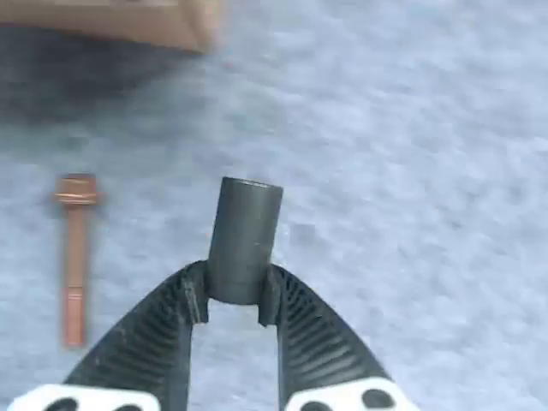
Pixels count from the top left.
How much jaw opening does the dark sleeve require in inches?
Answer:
0.7
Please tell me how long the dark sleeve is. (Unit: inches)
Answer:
1.4
